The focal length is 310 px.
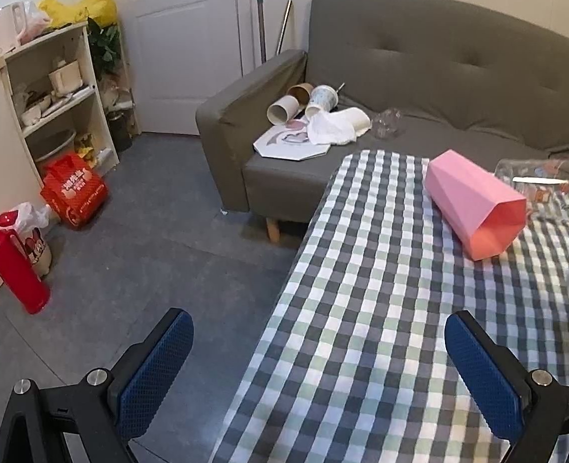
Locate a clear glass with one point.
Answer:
[542,176]

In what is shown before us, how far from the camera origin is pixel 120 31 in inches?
50.90

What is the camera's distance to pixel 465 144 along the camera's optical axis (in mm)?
795

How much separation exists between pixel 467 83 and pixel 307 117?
558 mm

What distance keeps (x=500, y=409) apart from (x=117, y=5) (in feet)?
6.539

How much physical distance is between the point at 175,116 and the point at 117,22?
2.313ft

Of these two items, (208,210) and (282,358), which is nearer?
(282,358)

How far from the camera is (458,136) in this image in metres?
0.829

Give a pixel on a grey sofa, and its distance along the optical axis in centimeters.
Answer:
[430, 81], 85.5 centimeters

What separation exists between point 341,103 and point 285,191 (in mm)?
432

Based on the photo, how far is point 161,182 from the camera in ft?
4.307

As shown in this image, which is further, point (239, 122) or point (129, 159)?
point (129, 159)

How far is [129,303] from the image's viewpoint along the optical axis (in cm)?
85.2

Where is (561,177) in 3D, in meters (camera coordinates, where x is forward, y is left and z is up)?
(0.211, -0.274, 0.053)

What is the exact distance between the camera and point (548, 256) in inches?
8.41

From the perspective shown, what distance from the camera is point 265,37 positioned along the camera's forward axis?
3.586 ft

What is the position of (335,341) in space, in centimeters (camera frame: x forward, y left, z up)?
(18.6, -3.2, -7.0)

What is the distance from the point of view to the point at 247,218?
107.9 cm

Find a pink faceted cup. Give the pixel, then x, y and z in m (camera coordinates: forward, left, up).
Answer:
(477, 204), at (0.202, -0.147, 0.020)

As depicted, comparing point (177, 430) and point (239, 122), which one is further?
point (239, 122)
